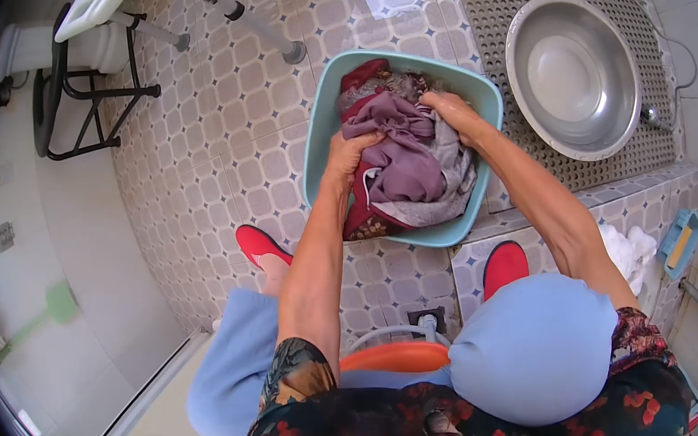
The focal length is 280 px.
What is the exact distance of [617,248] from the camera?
1.102 ft

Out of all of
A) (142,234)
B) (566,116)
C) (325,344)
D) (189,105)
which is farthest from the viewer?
(142,234)

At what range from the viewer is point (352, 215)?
46.7cm

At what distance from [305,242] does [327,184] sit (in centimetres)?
10.5

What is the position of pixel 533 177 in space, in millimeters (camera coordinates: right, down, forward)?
(235, -51, 294)

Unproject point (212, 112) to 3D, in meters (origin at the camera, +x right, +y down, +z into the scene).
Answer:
(-0.360, -0.267, 0.620)

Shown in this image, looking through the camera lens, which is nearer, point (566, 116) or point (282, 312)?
point (282, 312)

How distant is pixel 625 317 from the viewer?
133mm

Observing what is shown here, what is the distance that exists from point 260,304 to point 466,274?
1.283 feet

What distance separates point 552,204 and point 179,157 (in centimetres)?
87.2

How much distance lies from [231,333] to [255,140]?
43.0 cm

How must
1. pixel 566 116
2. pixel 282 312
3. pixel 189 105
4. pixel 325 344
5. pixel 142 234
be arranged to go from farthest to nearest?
pixel 142 234
pixel 189 105
pixel 566 116
pixel 282 312
pixel 325 344

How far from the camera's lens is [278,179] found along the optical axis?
64.0 cm

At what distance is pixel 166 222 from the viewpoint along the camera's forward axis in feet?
2.56

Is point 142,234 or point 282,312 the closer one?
point 282,312

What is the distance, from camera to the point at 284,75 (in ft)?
1.82

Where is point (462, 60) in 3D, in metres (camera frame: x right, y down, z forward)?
(0.220, -0.316, 0.455)

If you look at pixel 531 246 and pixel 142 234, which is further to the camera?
pixel 142 234

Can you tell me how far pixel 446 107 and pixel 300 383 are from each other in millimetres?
411

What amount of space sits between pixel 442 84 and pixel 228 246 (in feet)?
2.21

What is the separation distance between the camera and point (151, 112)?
0.67 meters

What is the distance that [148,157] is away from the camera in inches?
28.54

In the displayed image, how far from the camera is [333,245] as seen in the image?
15.60 inches
